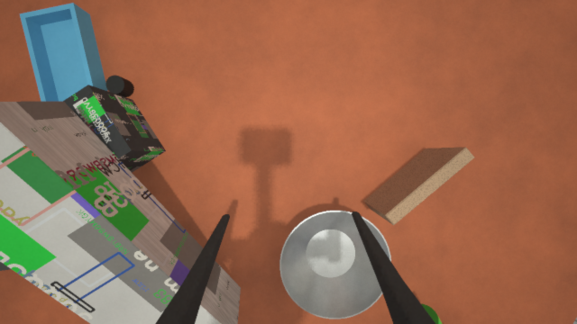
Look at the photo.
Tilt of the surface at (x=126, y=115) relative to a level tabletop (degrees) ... 90
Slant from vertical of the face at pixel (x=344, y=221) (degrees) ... 50
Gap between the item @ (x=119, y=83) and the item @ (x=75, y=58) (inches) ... 0.3
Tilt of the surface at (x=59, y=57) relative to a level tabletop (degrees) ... 0
